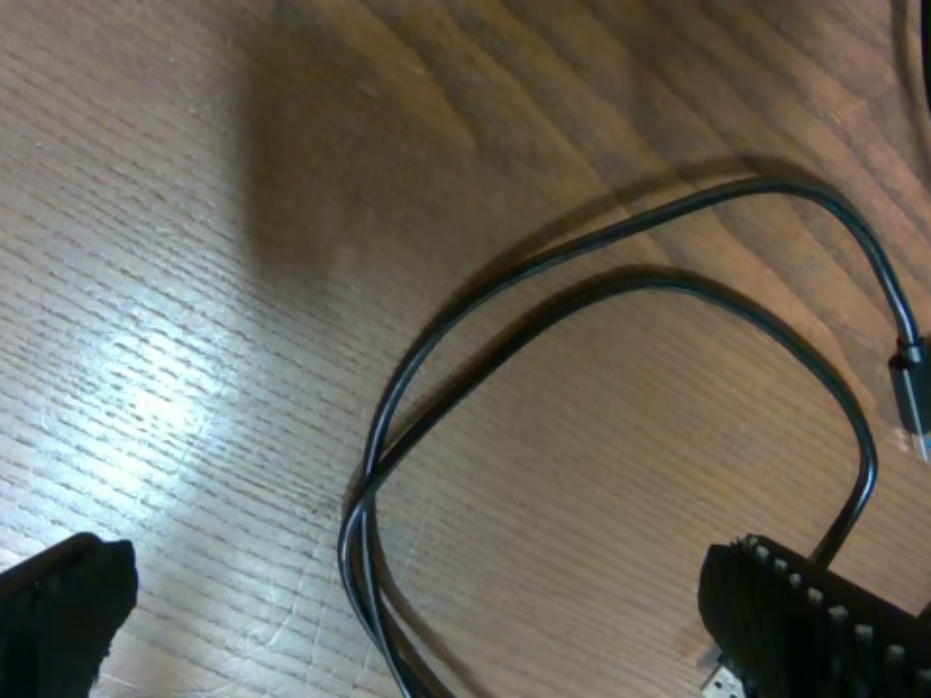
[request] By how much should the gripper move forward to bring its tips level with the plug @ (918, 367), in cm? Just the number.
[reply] 10.6
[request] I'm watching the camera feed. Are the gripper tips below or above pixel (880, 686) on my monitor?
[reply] above
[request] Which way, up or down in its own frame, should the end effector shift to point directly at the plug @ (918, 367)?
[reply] down
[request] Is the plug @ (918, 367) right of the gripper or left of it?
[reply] right
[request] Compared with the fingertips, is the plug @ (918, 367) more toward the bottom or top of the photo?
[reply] top
